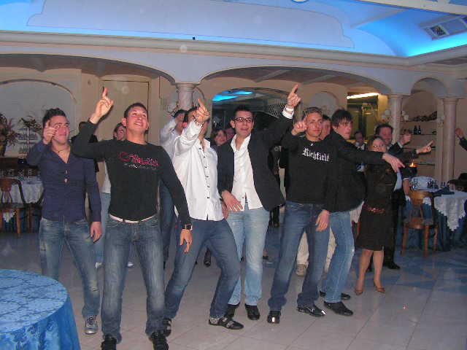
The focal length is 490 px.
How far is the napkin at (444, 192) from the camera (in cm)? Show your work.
Opposite edges: (432, 193), (452, 191)
True span across the view ≈ 27.6 cm
Apparent span = sqrt((452 - 432)^2 + (193 - 191)^2) = 20 px
Depth = focal length * true span / apparent span = 490 * 27.6 / 20 = 676.2 cm
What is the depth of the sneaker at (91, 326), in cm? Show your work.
Opposite edges: (90, 316), (90, 334)
True span across the view ≈ 14.6 cm
Apparent span = 334 - 316 = 18 px
Depth = focal length * true span / apparent span = 490 * 14.6 / 18 = 397.4 cm
